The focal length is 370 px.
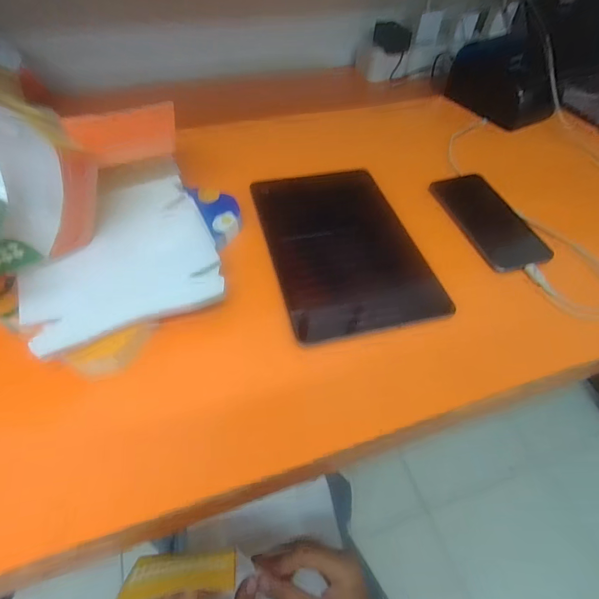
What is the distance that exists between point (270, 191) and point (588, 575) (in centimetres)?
132.4

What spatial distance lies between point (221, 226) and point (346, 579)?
364mm

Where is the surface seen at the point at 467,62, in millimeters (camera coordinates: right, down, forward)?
(281, -396, 623)

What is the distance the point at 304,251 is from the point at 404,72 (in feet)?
1.651

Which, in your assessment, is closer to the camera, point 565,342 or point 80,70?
point 565,342

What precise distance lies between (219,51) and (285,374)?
0.719 meters

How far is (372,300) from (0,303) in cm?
35.0

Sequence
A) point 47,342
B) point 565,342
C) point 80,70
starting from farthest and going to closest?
point 80,70 → point 565,342 → point 47,342

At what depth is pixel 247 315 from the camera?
1.198ft

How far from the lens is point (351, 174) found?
514mm

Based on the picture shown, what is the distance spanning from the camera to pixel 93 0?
0.643 m

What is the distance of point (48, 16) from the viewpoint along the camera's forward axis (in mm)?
616

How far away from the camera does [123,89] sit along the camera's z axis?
730 mm

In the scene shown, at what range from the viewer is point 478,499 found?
1.128 meters

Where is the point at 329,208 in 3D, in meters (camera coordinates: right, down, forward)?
(0.037, -0.111, 0.457)

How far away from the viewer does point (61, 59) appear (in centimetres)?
65.1

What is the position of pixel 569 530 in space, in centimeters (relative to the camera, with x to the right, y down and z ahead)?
(74.0, 63.5, 102.4)

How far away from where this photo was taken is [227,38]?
74.7cm

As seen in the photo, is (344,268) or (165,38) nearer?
(344,268)

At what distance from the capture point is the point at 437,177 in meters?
0.499

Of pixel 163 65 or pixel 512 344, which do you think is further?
pixel 163 65

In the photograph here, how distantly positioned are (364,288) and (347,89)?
1.811ft

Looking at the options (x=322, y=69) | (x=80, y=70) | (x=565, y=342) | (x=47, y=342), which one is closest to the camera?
(x=47, y=342)
